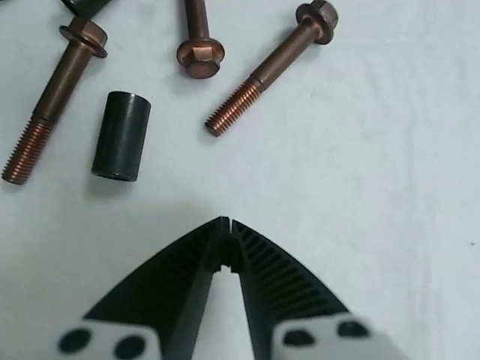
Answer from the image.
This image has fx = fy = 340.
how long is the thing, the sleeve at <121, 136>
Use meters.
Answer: 0.034 meters.
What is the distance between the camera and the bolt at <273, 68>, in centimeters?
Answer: 14.2 centimeters.
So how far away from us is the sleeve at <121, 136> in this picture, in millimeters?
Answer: 132 millimeters.
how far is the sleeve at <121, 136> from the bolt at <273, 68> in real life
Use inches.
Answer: 2.7 inches.
